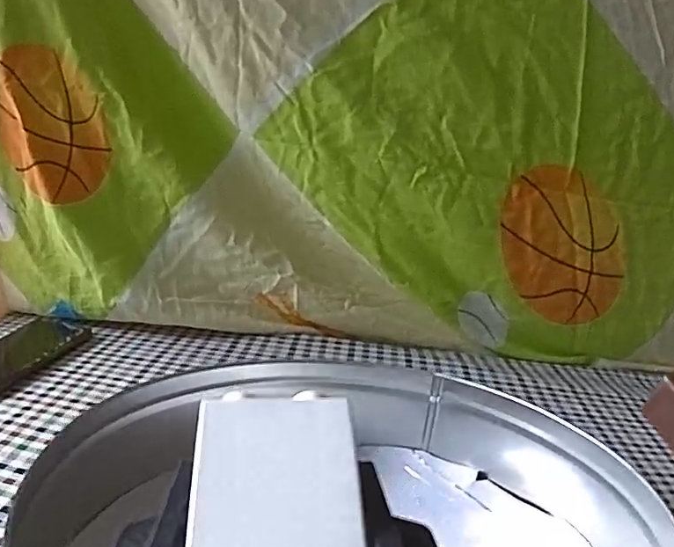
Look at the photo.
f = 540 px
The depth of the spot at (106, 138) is 469 millimeters.
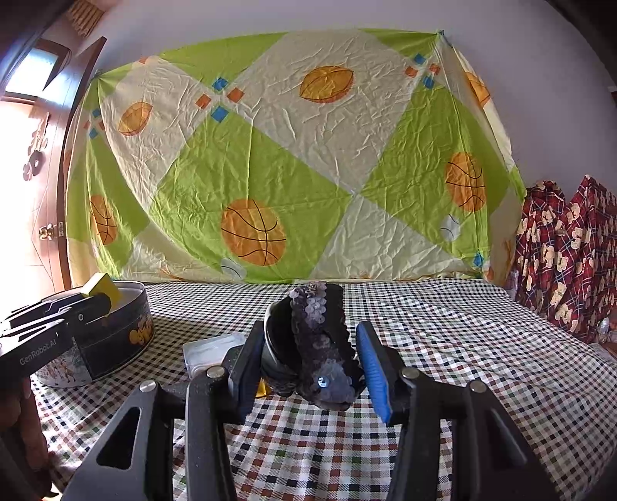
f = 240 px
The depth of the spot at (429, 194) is 507 millimeters.
